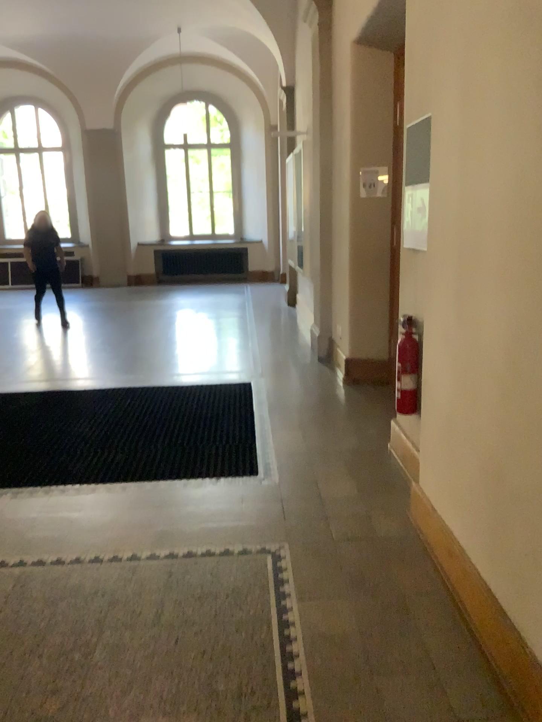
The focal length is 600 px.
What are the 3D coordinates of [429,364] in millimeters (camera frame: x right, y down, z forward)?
(696, 47, 2641)

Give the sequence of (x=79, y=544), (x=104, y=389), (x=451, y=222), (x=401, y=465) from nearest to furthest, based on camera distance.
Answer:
(x=451, y=222), (x=79, y=544), (x=401, y=465), (x=104, y=389)

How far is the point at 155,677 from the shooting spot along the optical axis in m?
1.87

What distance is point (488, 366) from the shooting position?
1896mm

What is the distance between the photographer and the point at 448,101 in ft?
7.27

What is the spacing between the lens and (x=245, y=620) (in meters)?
2.14

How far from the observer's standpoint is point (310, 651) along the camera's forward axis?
197 centimetres

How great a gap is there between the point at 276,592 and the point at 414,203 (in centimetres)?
190

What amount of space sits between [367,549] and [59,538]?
136 centimetres

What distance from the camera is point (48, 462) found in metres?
3.55

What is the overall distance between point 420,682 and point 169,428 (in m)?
2.51

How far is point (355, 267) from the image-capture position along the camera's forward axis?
485cm

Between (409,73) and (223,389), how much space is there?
2.64 meters

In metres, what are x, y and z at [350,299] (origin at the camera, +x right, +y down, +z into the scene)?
(0.64, -0.43, 4.84)

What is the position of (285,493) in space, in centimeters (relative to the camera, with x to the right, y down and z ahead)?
(8, 72, 309)

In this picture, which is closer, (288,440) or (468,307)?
(468,307)

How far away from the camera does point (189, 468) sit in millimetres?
3412

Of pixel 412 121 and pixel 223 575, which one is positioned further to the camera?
pixel 412 121

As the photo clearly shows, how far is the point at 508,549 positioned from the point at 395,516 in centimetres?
107

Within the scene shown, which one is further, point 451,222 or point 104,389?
point 104,389

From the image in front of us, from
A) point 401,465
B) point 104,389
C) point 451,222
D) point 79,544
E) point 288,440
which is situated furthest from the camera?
point 104,389

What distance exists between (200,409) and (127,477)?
113cm

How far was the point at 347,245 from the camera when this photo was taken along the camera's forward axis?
4781 mm
